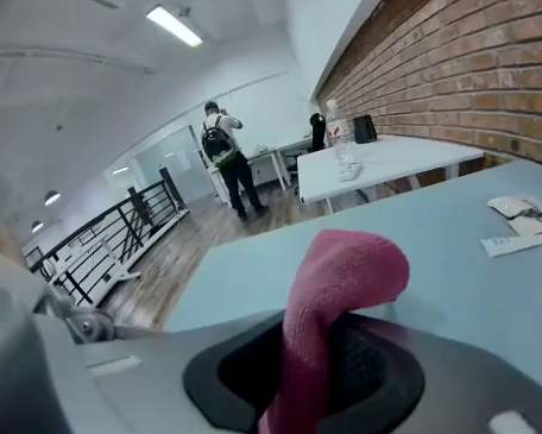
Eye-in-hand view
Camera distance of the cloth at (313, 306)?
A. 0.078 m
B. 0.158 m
A.
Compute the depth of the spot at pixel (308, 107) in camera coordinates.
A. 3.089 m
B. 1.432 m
A.
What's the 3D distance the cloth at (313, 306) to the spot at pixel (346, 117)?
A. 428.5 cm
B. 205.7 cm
B.
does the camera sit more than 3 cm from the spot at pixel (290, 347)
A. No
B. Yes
B.
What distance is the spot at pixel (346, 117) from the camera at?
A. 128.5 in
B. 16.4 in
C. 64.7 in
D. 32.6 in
C.
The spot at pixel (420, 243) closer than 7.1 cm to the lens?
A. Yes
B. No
B.
